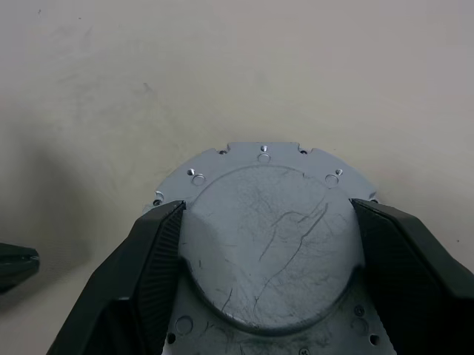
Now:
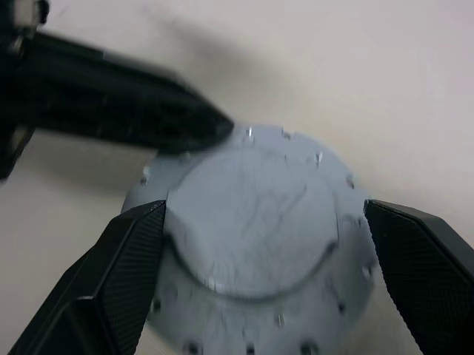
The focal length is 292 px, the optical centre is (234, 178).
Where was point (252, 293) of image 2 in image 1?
moved
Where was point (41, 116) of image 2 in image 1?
moved
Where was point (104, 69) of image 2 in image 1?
moved
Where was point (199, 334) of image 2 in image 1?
out of view
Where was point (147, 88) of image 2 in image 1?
moved
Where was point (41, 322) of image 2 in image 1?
on the gripper
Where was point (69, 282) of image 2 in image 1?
on the gripper
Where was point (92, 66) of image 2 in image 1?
moved
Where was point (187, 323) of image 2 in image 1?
out of view
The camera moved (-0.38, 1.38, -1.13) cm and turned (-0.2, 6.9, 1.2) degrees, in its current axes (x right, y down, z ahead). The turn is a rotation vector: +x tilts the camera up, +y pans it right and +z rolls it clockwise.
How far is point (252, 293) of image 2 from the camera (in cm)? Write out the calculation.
Same point in image 1: it moved, so can't triangulate
Estimated depth ≈ 8.0 cm
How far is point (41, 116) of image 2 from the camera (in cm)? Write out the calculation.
Same point in image 1: it moved, so can't triangulate
Estimated depth ≈ 8.7 cm
